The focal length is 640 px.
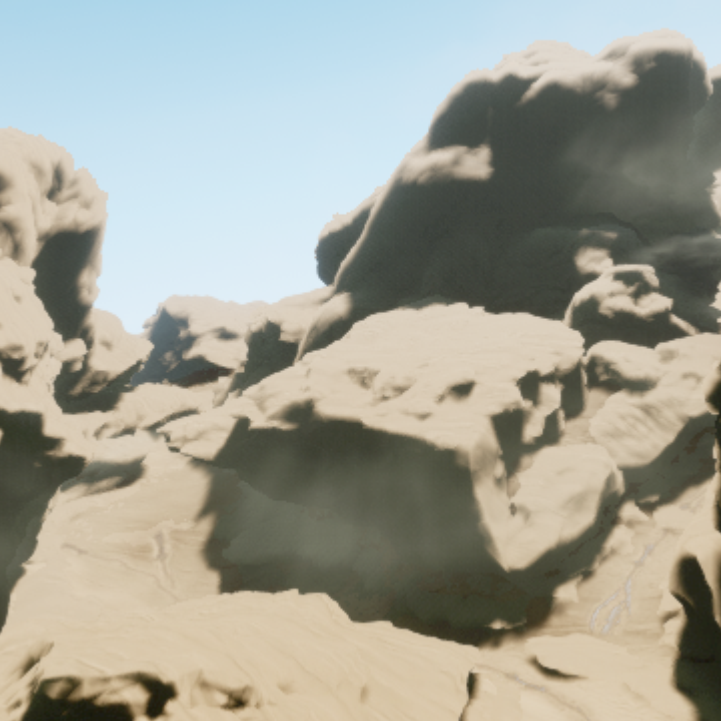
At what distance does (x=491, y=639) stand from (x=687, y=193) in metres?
60.7

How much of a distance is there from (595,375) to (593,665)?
988 inches

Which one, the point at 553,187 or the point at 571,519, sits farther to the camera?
the point at 553,187

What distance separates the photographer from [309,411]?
51713mm

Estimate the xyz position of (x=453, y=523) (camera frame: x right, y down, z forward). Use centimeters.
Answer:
(595, 1023, 4232)

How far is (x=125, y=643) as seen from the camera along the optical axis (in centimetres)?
2000

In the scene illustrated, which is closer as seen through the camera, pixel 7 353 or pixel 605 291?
pixel 7 353

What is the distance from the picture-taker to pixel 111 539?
2908 inches

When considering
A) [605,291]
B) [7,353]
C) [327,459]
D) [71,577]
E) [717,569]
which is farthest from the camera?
[71,577]

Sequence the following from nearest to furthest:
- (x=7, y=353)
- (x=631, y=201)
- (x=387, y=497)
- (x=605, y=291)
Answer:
(x=387, y=497)
(x=7, y=353)
(x=605, y=291)
(x=631, y=201)

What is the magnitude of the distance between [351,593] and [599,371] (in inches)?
1037

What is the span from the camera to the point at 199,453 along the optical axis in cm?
5528

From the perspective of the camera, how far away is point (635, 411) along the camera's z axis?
48.8 m

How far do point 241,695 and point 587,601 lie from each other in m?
25.3

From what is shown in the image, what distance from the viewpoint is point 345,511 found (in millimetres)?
52826

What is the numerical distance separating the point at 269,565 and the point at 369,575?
16.1 m

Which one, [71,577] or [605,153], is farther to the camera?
[605,153]

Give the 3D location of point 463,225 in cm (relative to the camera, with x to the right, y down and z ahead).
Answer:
(1257, -1683, 7737)

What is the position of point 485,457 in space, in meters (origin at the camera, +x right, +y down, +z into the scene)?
(8.43, 6.32, 44.25)

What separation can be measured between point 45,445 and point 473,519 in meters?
32.2

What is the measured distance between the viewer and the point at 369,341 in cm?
6058

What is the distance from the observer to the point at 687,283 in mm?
65590

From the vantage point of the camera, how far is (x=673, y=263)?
2742 inches
